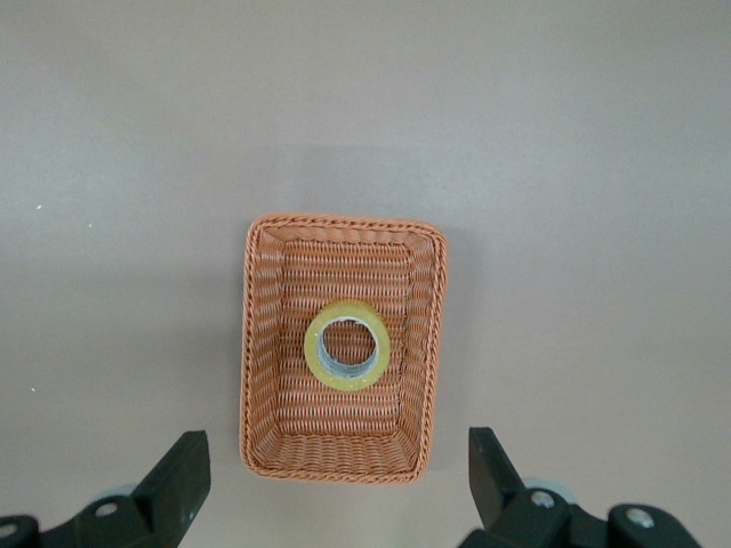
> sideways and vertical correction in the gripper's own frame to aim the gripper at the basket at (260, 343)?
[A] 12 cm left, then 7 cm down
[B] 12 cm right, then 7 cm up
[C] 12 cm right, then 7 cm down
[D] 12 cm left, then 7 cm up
[A]
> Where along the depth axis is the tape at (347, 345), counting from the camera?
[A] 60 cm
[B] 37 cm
[A]
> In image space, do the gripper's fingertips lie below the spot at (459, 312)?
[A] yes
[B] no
[A]
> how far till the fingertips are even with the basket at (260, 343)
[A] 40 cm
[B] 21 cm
[A]
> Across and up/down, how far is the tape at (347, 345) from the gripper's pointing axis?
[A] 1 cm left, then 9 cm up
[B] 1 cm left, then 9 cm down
[B]
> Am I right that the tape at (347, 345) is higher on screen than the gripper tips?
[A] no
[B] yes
[B]
